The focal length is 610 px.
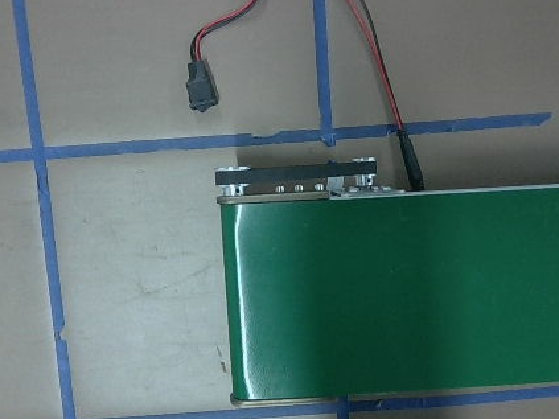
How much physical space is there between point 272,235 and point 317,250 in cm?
3.4

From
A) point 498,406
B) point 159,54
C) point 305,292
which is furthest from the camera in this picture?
point 498,406

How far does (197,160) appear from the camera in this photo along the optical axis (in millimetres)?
512

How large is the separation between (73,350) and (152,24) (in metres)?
0.283

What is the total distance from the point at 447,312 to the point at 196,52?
0.929ft

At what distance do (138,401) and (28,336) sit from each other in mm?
110

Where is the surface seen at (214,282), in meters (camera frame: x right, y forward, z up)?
(-0.055, 0.522, -0.062)

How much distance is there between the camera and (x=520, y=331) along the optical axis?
0.451m

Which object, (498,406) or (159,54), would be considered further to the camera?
(498,406)

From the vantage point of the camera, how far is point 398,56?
50.7 centimetres

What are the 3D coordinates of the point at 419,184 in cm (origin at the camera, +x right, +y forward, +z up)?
(11.6, 51.2, 2.1)

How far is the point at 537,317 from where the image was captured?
17.76 inches

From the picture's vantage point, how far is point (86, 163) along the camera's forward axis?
1.674 feet

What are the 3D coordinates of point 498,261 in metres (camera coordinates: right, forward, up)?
(0.160, 0.447, -0.038)

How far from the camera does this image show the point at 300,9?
0.502 metres

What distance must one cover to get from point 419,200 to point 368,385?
0.467 feet

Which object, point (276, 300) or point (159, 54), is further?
point (159, 54)

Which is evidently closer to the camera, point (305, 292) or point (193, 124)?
point (305, 292)

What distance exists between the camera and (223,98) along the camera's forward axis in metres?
0.507

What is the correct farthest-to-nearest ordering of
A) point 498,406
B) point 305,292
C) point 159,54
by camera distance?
1. point 498,406
2. point 159,54
3. point 305,292

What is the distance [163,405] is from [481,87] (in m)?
0.383

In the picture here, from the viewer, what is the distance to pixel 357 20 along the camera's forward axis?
504 millimetres

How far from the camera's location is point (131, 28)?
500mm
